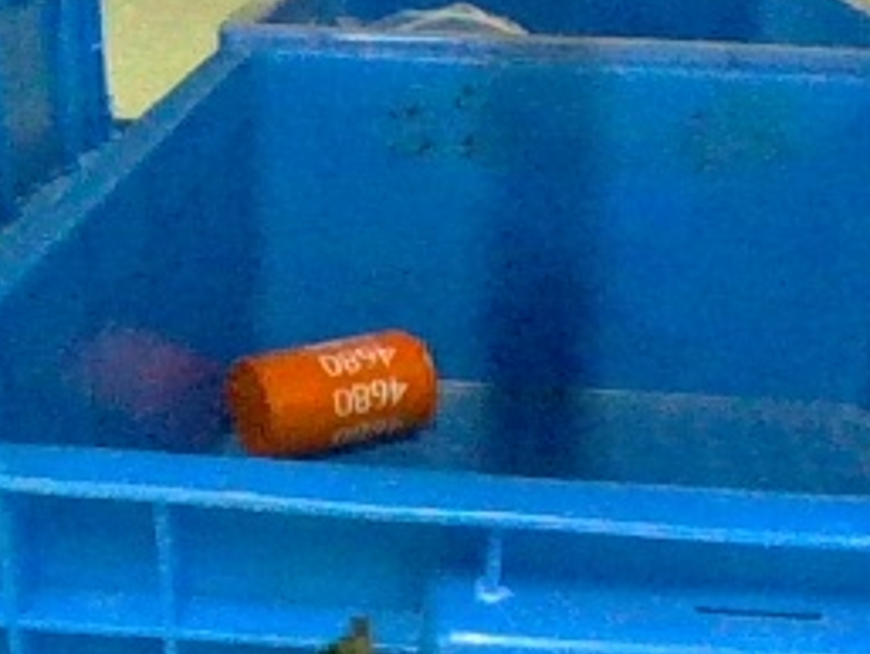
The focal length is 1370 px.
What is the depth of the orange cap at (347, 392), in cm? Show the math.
Actual span ≈ 8.8 cm
Edge pixels: (231, 415), (433, 376)
Apparent span = √((433 − 231)² + (415 − 376)²) = 206 px
Distance from the camera = focal length × actual span / apparent span = 1370 × 8.8 / 206 = 58.5 cm
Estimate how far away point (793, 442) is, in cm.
61.4
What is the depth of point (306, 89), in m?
0.600
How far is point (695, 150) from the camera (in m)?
0.602
